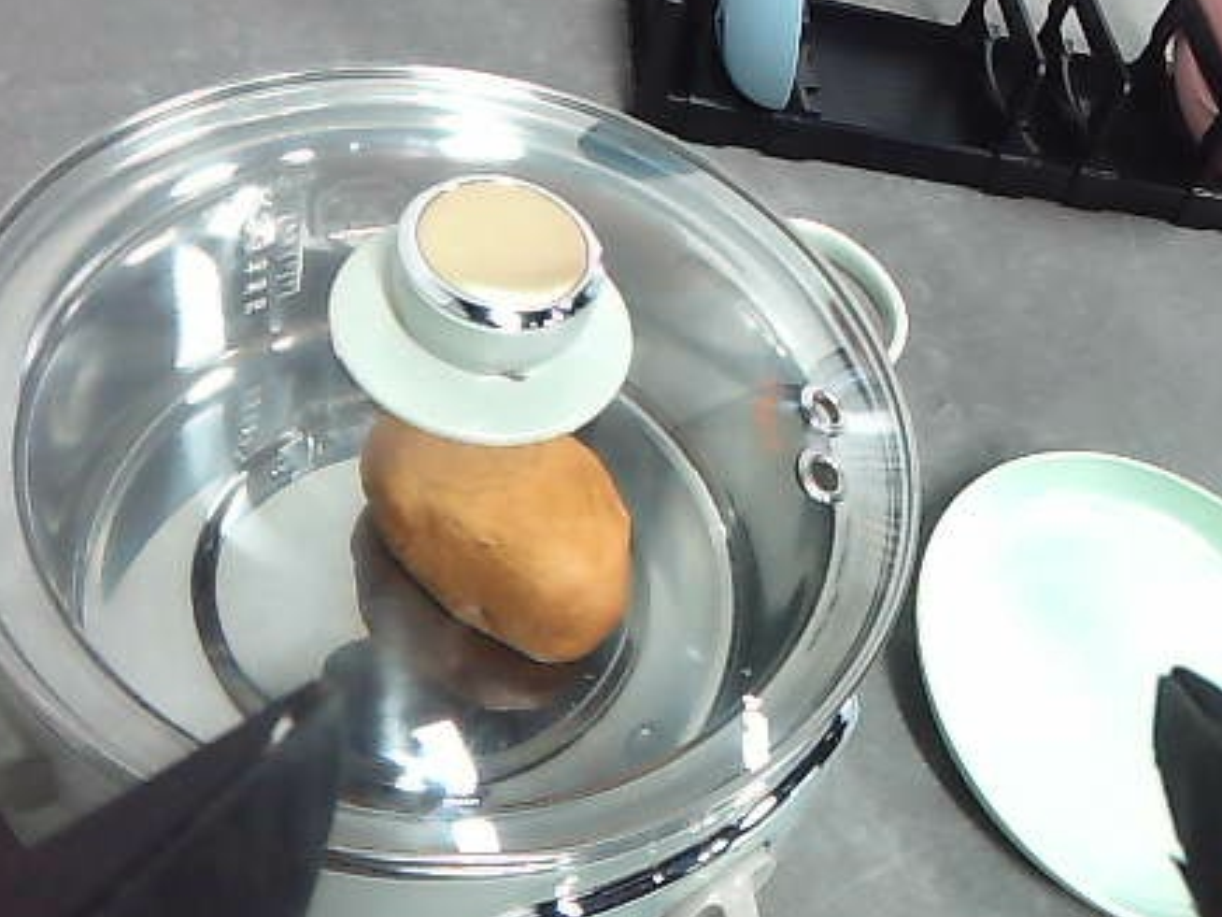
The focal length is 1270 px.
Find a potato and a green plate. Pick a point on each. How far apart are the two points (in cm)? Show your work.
Potato: pixel (511, 531), depth: about 35.3 cm
Green plate: pixel (1083, 573), depth: about 54.6 cm
Difference across the image: about 21.0 cm
Depth difference = 54.6 - 35.3 = 19.3 cm
Straight-line distance = sqrt(difference across the image^2 + depth difference^2) = sqrt(21.0^2 + 19.3^2) = 28.5 cm
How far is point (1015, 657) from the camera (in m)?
0.507
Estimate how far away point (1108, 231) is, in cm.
69.9
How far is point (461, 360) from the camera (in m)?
0.288
